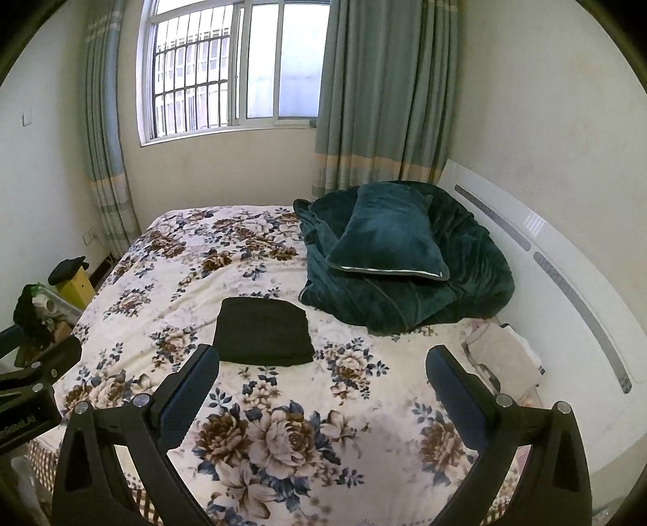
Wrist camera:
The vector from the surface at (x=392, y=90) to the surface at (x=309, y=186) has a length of 83.6 centimetres.
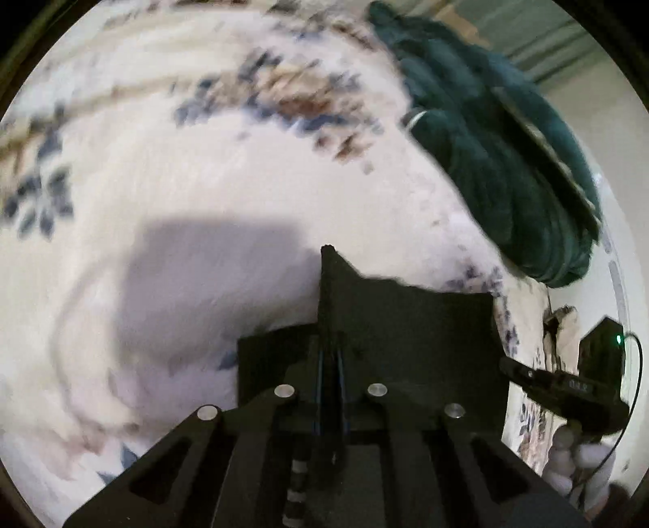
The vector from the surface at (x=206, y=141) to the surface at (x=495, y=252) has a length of 40.4 centimetres.
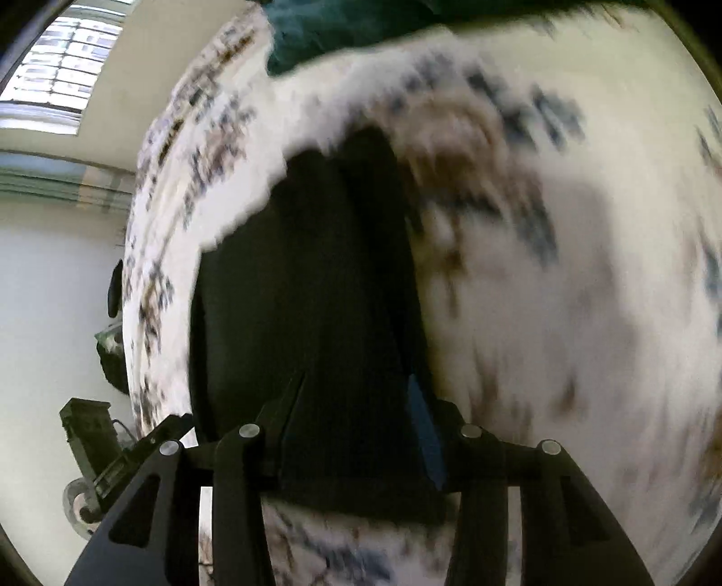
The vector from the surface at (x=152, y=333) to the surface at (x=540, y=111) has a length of 69.3 centimetres.
